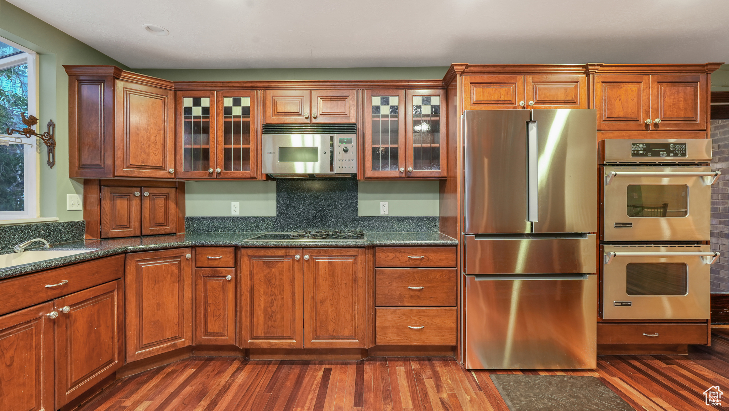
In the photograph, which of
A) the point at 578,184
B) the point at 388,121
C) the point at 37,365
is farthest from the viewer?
the point at 388,121

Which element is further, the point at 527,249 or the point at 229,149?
the point at 229,149

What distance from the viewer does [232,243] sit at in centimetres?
225

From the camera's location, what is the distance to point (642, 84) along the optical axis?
227cm

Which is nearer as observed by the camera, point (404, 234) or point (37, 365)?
point (37, 365)

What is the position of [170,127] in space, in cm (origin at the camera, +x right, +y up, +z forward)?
(-156, 63, 253)

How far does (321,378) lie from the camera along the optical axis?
2.07 metres

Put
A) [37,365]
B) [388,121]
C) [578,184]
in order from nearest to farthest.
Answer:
[37,365]
[578,184]
[388,121]

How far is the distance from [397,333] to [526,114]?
1749 mm

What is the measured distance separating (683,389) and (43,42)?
469 centimetres

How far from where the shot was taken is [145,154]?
2.42 m

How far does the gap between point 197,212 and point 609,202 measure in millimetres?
3315

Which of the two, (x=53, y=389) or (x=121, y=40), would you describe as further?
(x=121, y=40)

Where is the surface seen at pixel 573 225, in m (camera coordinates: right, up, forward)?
(1.40, -0.14, 2.09)

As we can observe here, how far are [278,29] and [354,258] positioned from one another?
5.59ft

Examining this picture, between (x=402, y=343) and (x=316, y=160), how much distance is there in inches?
59.3

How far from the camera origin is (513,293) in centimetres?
211

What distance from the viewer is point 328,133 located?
2.50m

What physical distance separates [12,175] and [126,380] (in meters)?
1.55

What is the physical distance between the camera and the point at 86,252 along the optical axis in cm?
178

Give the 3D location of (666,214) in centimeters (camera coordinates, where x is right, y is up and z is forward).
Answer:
(212, -6, 221)

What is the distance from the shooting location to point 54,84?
2191 mm

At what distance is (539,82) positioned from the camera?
88.8 inches
